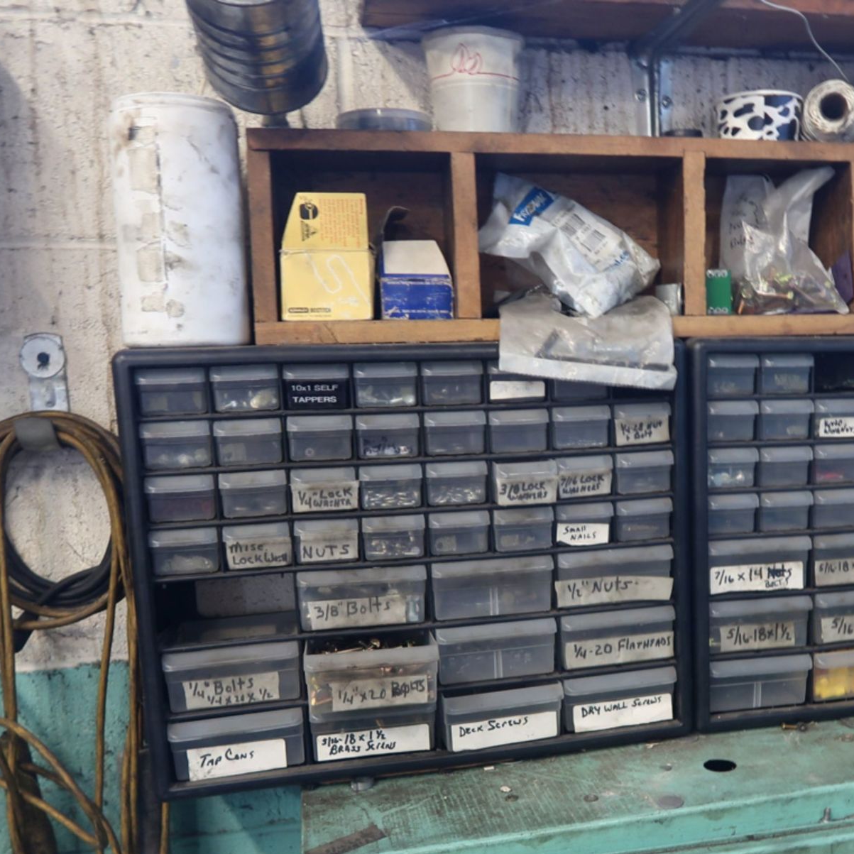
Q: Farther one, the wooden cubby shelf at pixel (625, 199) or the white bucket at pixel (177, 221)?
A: The wooden cubby shelf.
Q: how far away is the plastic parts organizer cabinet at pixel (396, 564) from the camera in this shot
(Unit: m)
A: 1.189 m.
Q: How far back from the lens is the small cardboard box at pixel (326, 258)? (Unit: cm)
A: 118.8 cm.
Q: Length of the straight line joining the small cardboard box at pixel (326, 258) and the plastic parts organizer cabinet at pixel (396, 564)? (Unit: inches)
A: 11.1 in.
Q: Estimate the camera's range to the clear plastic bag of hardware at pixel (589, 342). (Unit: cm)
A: 120.9 cm.
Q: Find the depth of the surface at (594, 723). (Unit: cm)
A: 125.4 cm.
